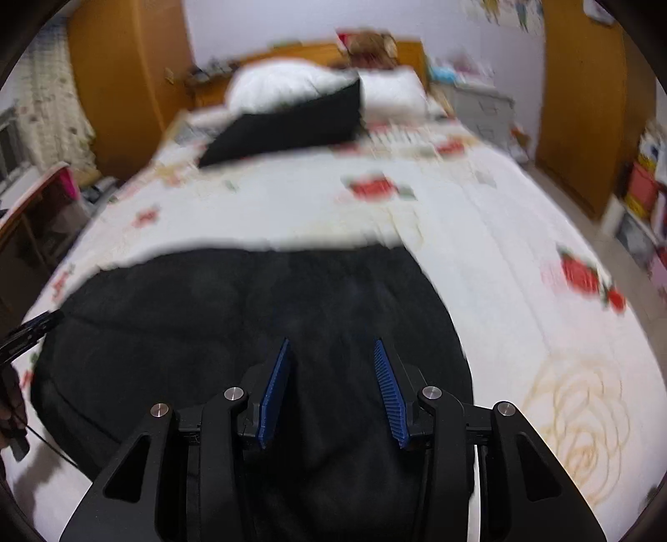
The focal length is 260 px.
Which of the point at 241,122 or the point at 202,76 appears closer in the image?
the point at 241,122

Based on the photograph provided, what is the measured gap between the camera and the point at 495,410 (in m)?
0.06

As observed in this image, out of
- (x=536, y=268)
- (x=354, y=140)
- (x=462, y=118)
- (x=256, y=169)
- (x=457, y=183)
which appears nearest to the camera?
(x=536, y=268)

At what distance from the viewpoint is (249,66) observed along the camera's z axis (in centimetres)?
105.0

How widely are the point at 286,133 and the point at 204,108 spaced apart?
3.880ft

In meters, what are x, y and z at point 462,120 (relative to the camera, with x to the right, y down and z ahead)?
(0.658, -0.798, 0.979)

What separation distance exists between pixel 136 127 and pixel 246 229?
136.4 centimetres

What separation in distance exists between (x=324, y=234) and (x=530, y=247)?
32.9cm

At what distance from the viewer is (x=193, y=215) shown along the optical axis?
1.600 feet

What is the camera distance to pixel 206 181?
625mm

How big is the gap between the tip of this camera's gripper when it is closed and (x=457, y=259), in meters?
0.25

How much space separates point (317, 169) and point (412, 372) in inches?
22.17

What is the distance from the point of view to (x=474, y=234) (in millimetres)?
339

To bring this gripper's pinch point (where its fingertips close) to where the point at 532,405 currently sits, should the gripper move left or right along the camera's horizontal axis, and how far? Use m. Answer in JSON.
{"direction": "right", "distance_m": 0.182}

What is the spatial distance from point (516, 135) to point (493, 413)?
5.942ft

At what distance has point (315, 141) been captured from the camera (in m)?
0.65

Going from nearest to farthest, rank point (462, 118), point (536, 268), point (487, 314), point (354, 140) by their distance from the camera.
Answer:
point (487, 314) → point (536, 268) → point (354, 140) → point (462, 118)

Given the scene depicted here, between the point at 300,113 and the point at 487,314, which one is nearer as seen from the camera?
the point at 487,314

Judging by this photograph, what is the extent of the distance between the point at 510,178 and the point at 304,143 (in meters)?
0.56

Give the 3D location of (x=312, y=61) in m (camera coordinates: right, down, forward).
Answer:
(-0.109, -1.260, 1.076)

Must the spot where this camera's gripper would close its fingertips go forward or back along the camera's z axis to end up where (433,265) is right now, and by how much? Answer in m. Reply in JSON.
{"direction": "forward", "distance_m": 0.176}

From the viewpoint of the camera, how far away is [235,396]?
2.88 inches

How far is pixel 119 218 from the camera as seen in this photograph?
600mm

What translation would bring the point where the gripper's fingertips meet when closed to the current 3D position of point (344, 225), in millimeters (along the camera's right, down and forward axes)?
(19, -119, 259)

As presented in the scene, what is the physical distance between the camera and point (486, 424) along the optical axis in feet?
0.20

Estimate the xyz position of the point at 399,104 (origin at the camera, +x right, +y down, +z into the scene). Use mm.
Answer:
(257, -665, 782)

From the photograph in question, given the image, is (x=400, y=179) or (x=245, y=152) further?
(x=245, y=152)
